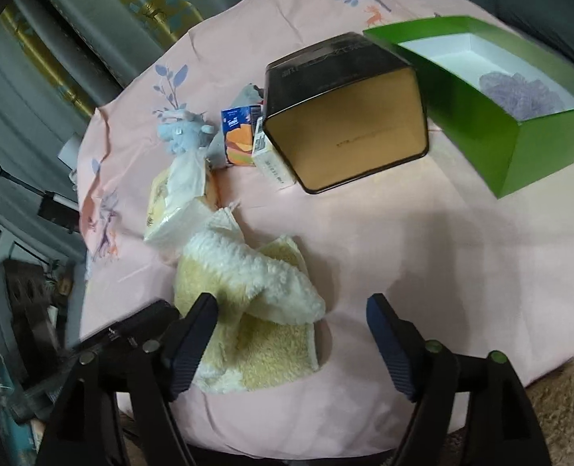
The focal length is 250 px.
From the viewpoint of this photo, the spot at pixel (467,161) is 0.162 m away.
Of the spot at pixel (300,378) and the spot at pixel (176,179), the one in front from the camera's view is the spot at pixel (300,378).
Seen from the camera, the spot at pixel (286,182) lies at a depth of 0.243 m.
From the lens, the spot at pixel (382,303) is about 0.099 m away.
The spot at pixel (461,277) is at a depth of 0.129 m.
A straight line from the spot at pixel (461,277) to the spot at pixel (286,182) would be 0.180 m long.
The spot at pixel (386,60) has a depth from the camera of 0.135 m.
